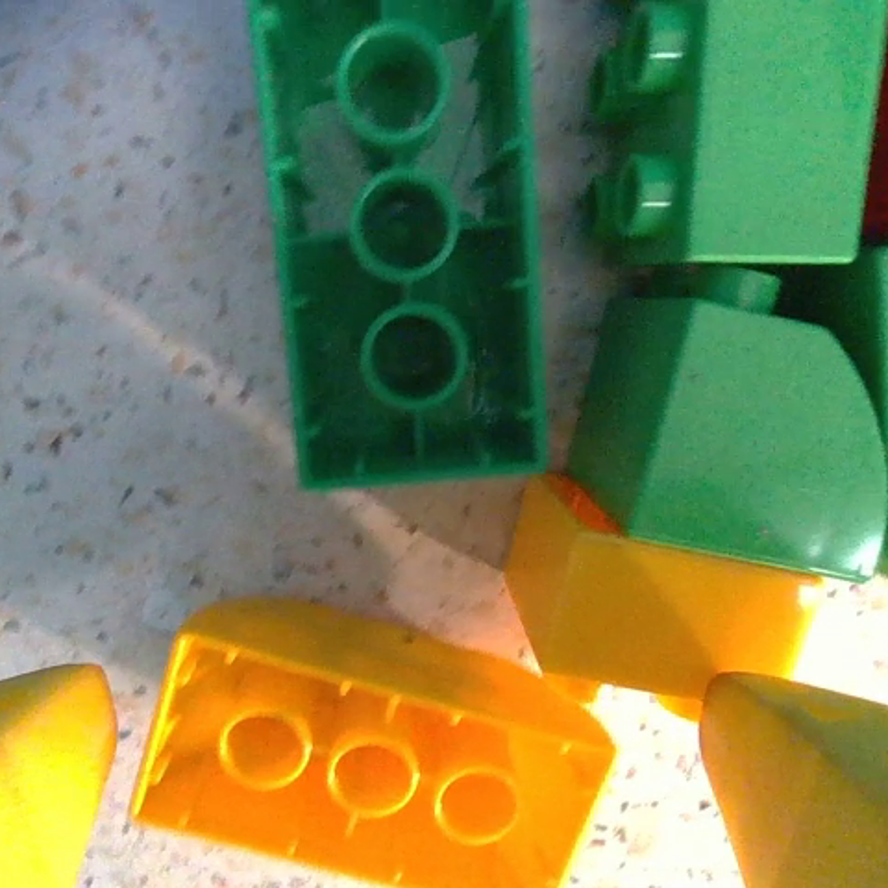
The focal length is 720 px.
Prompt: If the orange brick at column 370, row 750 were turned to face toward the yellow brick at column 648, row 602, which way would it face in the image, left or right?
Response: right

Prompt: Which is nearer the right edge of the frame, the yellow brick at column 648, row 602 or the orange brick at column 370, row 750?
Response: the yellow brick

